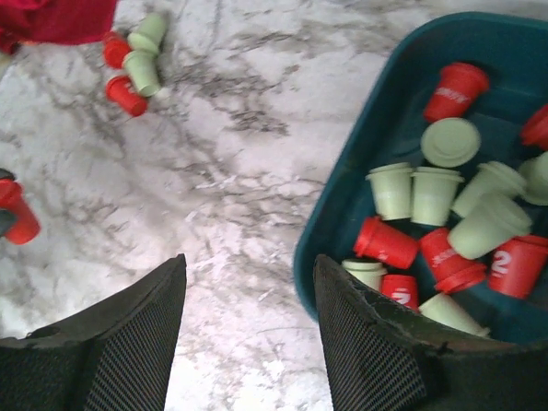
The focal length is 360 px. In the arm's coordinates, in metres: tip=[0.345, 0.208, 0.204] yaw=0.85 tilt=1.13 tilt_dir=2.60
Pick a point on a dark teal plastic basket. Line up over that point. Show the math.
Dark teal plastic basket: at (507, 46)
Going straight down, the gripper lands at: (328, 287)
Gap right in the image ≈ 0.146 m
Gap up in the image ≈ 0.161 m
Image right, in the arm's axes = (cos(yaw), sin(yaw)) = (cos(0.85), sin(0.85)) = (0.660, 0.751)
Image up, in the arm's axes = (-sin(yaw), cos(yaw)) = (-0.751, 0.660)
Move = gap right * image right + gap up * image up = 0.146 * (0.660, 0.751) + 0.161 * (-0.751, 0.660) = (-0.025, 0.216) m
New position = tip + move = (0.345, 0.208) + (-0.025, 0.216) = (0.320, 0.424) m
Length of the move = sqrt((-0.025)^2 + 0.216^2) = 0.217 m
Lined up already (within 0.02 m)? 0.217 >= 0.02, so no
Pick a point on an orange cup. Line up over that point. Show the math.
Orange cup: at (0, 193)
Going straight down, the gripper lands at: (328, 287)
Gap right in the image ≈ -0.194 m
Gap up in the image ≈ 0.061 m
Image right, in the arm's axes = (cos(yaw), sin(yaw)) = (cos(0.85), sin(0.85)) = (0.660, 0.751)
Image up, in the arm's axes = (-sin(yaw), cos(yaw)) = (-0.751, 0.660)
Move = gap right * image right + gap up * image up = -0.194 * (0.660, 0.751) + 0.061 * (-0.751, 0.660) = (-0.174, -0.105) m
New position = tip + move = (0.345, 0.208) + (-0.174, -0.105) = (0.171, 0.103) m
Length of the move = sqrt((-0.174)^2 + (-0.105)^2) = 0.203 m
Lined up already (within 0.02 m)? 0.203 >= 0.02, so no
